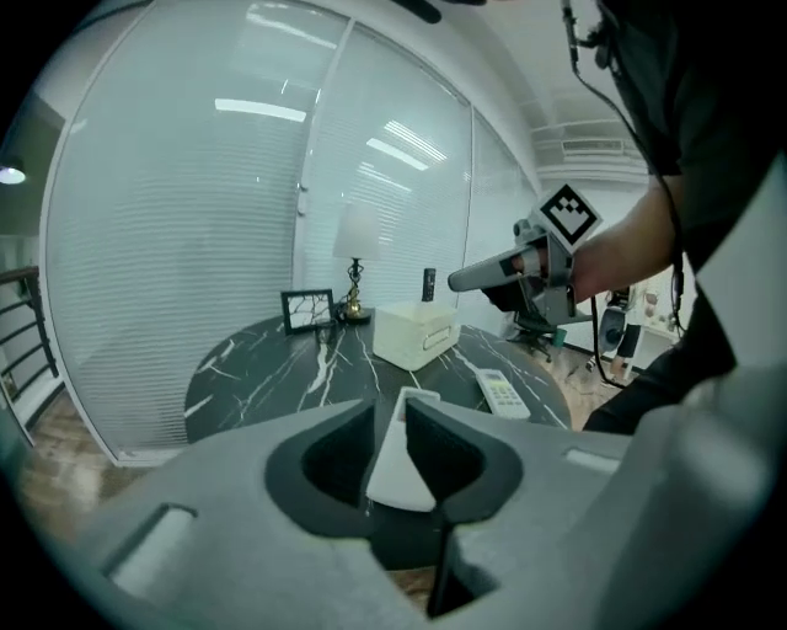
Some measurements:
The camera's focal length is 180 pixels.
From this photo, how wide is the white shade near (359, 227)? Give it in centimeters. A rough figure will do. 13 centimeters
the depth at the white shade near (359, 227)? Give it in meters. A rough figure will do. 0.52 meters
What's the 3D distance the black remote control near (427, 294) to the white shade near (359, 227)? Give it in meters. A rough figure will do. 0.28 meters
